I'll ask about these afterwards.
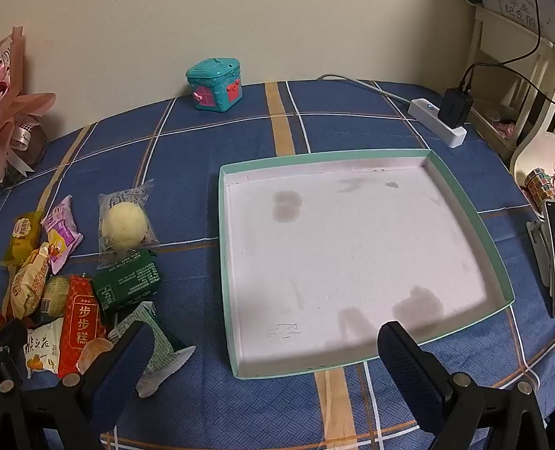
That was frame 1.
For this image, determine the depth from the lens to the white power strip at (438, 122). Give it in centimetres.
37.8 centimetres.
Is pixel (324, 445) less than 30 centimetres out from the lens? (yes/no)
Yes.
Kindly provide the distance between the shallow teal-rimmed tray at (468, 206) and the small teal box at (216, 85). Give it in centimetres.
41.3 centimetres.
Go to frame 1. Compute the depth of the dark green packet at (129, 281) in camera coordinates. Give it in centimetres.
22.1 centimetres.
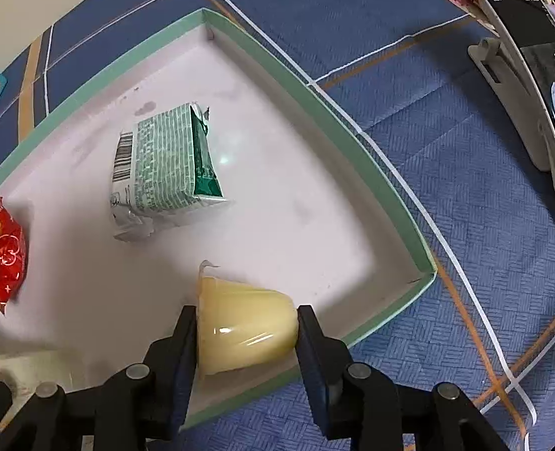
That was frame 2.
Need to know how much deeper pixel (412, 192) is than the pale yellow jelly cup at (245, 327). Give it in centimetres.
5.2 centimetres.
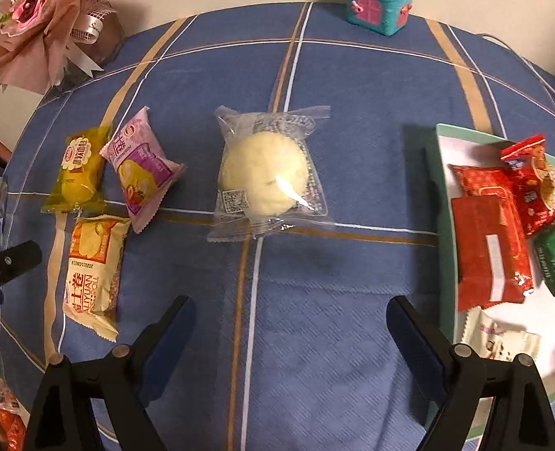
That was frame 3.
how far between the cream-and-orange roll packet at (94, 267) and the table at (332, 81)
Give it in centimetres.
26.2 centimetres.
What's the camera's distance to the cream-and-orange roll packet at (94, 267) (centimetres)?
15.1 centimetres.
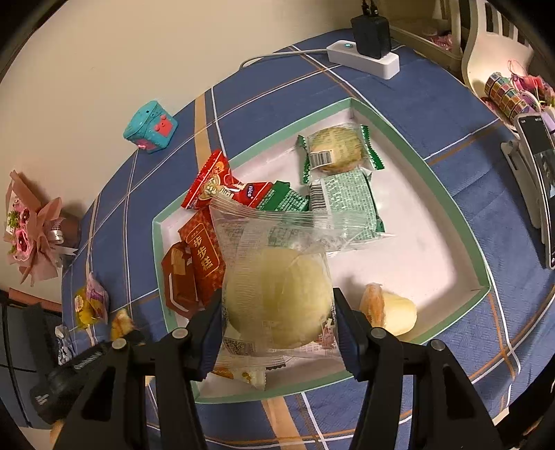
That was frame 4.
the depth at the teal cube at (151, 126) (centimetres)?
31.5 centimetres.
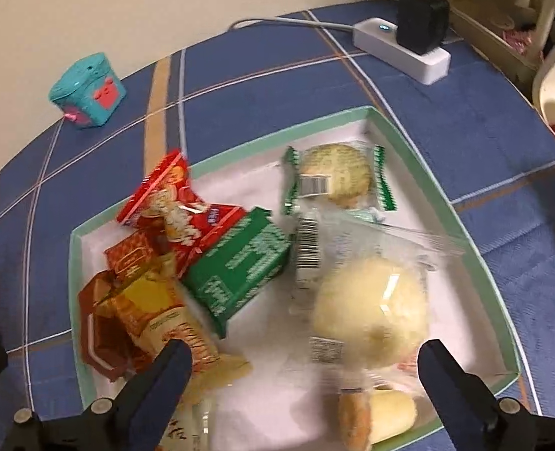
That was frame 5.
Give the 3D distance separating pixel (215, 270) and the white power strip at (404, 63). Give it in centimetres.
28.9 centimetres.
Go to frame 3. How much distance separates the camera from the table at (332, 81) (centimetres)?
21.5 centimetres.
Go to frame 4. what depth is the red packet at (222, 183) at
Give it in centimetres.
20.1 centimetres.
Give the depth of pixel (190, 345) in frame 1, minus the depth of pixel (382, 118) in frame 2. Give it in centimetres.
4.1 centimetres.
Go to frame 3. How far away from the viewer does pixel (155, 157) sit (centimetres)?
17.5 centimetres.
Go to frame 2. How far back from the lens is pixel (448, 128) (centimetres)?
16.2 centimetres.
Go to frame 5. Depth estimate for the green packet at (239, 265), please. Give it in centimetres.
19.2 centimetres.
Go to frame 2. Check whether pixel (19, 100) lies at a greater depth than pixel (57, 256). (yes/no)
Yes.
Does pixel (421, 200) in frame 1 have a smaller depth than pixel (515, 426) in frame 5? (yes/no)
No.
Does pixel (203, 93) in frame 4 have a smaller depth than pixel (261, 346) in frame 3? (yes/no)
No.
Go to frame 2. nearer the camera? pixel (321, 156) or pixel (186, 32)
Pixel (321, 156).
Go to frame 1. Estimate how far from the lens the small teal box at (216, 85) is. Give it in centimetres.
39.1 centimetres.
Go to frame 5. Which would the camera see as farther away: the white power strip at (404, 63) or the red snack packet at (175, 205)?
The white power strip.
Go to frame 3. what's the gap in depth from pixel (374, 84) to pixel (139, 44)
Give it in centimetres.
11.0 centimetres.
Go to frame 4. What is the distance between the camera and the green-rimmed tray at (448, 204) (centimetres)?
13.3 centimetres.
